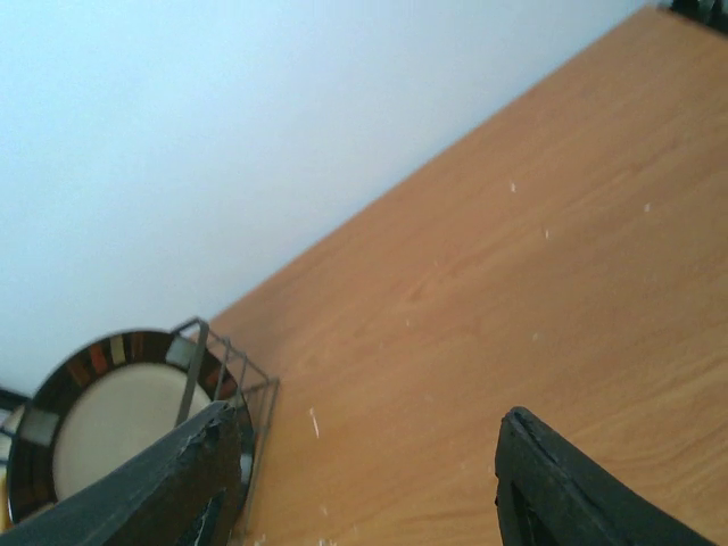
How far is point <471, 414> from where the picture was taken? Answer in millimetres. 345 millimetres
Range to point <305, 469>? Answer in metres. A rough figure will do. 0.43 metres
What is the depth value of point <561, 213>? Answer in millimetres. 390 millimetres
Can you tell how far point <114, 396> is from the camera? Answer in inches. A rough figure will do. 16 inches
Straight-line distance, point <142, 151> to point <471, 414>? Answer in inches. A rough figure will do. 18 inches
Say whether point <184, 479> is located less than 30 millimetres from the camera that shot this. no
